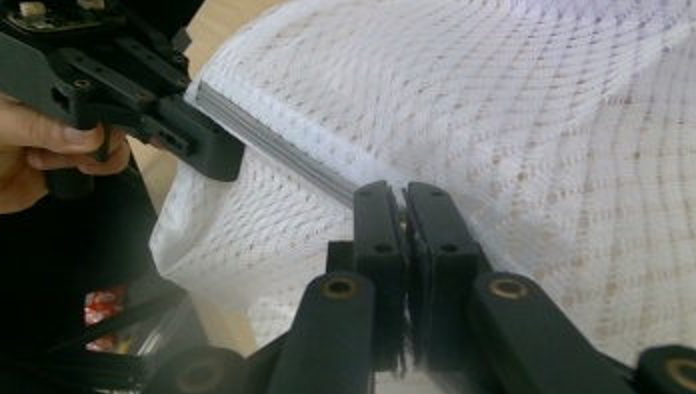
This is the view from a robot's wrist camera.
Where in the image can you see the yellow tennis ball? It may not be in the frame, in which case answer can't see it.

can't see it

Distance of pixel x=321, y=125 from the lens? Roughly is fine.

In camera coordinates, pixel x=321, y=125 has a depth of 14 cm.

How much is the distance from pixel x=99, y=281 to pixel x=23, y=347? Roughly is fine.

Pixel x=99, y=281 and pixel x=23, y=347 sit about 26 cm from each other.

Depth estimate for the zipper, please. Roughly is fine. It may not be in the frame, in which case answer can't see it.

The distance from the camera to the zipper is 14 cm.

